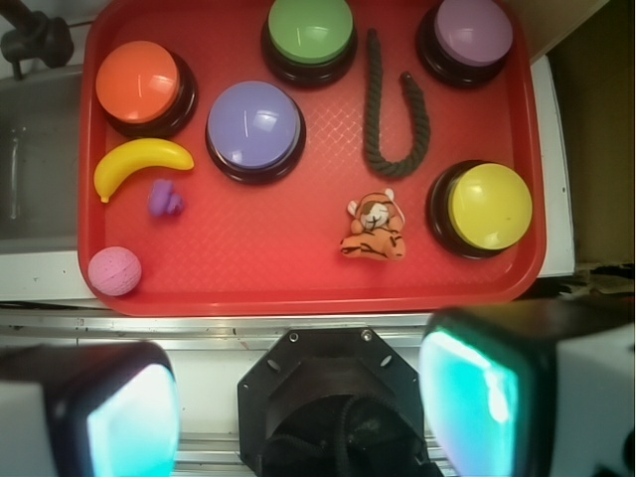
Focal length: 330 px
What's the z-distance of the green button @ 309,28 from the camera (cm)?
The green button @ 309,28 sits about 26.3 cm away.
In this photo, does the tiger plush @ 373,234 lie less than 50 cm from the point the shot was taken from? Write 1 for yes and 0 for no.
1
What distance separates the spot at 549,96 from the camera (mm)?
Depth: 303 mm.
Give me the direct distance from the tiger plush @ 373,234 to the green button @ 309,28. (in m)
About 0.178 m apart.
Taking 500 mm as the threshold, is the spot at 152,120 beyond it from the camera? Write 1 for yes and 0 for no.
0
